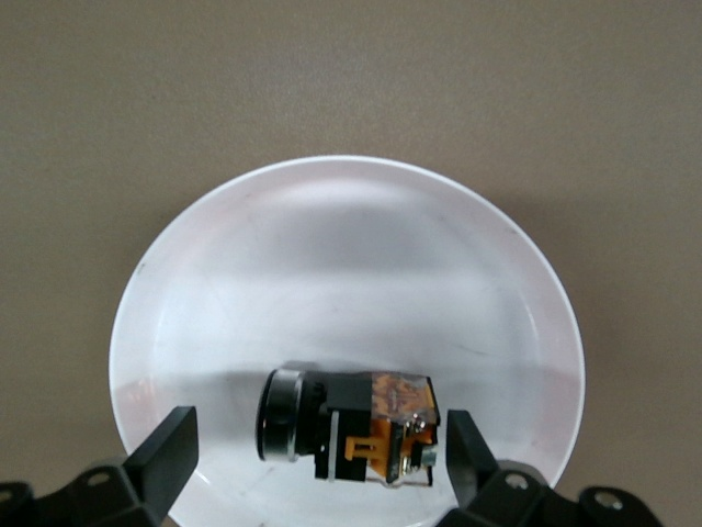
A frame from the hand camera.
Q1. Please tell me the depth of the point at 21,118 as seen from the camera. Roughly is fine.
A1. 17 centimetres

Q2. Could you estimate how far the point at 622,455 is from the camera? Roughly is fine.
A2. 19 centimetres

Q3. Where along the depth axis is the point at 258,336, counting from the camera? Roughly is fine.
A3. 18 centimetres

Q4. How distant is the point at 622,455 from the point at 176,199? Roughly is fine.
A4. 22 centimetres

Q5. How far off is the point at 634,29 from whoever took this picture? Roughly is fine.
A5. 15 centimetres

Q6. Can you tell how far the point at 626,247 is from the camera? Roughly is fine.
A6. 17 centimetres

